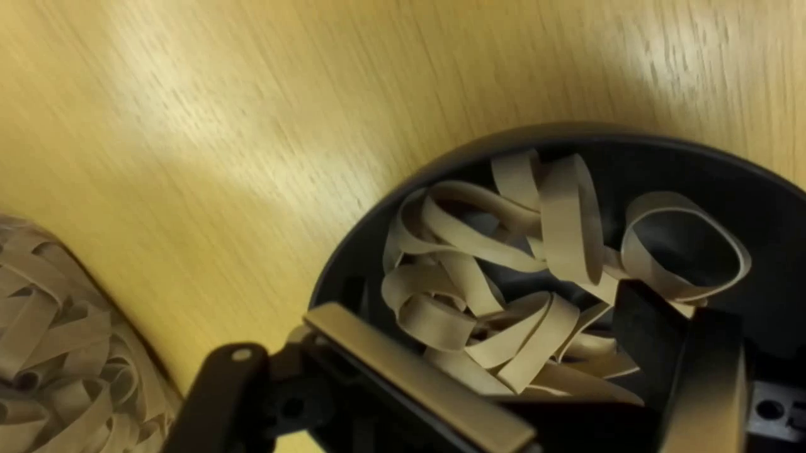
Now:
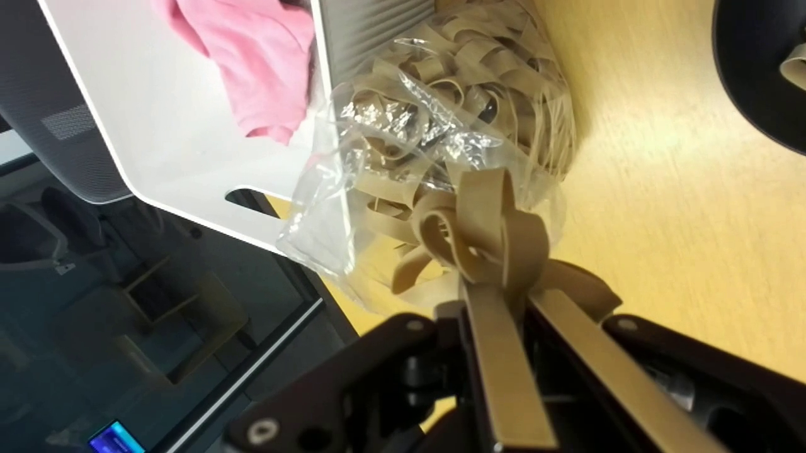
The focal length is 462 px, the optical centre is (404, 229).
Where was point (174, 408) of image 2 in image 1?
out of view
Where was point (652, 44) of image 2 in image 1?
[226, 303]
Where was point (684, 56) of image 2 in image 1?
[264, 318]
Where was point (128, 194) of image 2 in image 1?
out of view
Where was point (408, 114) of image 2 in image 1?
out of view
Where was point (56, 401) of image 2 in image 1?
out of view
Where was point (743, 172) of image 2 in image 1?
hidden
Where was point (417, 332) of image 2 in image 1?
on the gripper
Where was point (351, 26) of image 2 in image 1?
out of view
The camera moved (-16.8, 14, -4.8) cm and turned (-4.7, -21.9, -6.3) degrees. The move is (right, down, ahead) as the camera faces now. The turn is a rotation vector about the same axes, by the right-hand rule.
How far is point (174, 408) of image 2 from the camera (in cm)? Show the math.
Same point in image 1: out of view, so can't triangulate
Estimated depth ≈ 331.2 cm
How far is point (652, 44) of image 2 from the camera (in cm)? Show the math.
Same point in image 1: (226, 303)
Lens distortion: small
Without the rotation = (226, 303) rotated by (4.7, 21.9, 6.3) degrees = (407, 251)
Parallax in x = 407 − 652 = -245 px
Pixels from centre = 407 − 404 = 3 px
Depth = (focal length × move right − pixels from centre × move ahead) / parallax = (462 × (-16.8) − 3 × (-4.8)) / (-245) = (-7761.6 − (-14.4)) / (-245) = -7747.2 / (-245) = 31.6 cm
